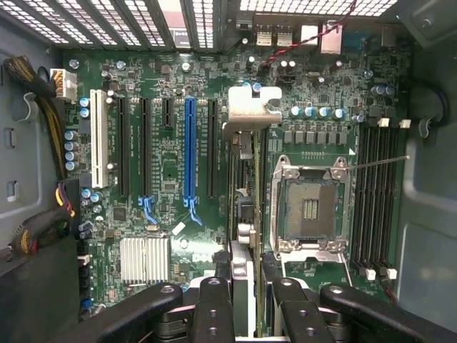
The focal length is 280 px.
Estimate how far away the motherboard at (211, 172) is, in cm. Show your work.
True size ≈ 31.1 cm
Endpoints: (76, 177), (401, 167)
Size in pixels = √((401 − 76)² + (177 − 167)²) = 325 px
Depth = focal length × true size ÷ size in pixels = 280 × 31.1 ÷ 325 = 26.8 cm
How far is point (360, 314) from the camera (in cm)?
9.0
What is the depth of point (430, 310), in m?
0.24
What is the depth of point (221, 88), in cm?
25.8
